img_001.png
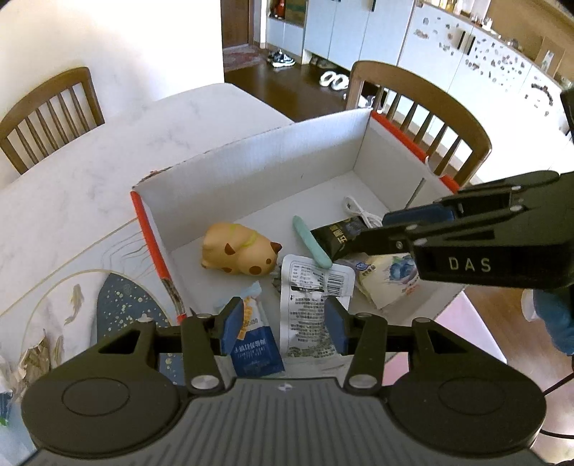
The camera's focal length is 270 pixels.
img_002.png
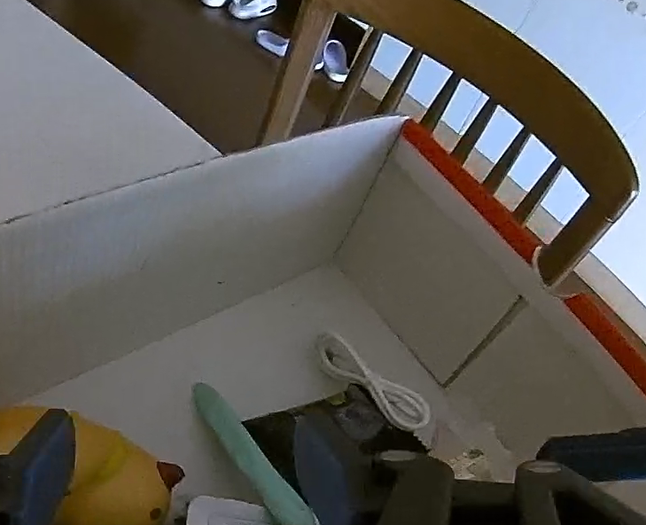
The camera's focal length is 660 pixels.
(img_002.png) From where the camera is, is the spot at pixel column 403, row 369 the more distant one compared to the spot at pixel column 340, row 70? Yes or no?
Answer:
No
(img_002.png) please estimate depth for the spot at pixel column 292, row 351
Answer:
About 13.3 inches.
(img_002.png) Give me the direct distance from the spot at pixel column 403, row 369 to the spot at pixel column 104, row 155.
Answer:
That's roughly 8.6 inches.
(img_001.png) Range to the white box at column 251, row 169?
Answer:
10.4 inches, roughly.
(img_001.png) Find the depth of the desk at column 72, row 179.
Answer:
I'd estimate 13.4 inches.
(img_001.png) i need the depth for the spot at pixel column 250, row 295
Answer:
I'd say 9.9 inches.
